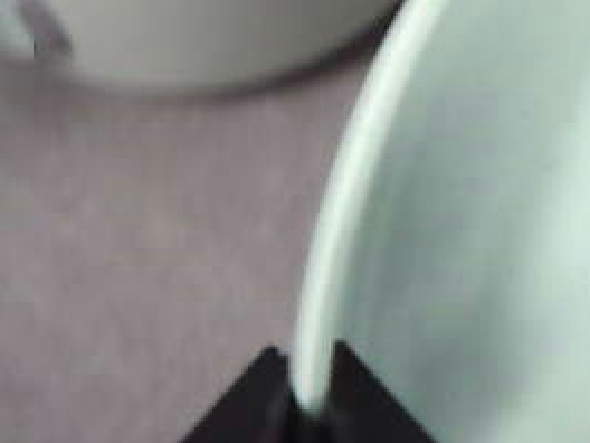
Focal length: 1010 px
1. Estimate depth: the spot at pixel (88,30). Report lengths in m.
0.377 m.
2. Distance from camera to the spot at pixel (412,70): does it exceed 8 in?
No.
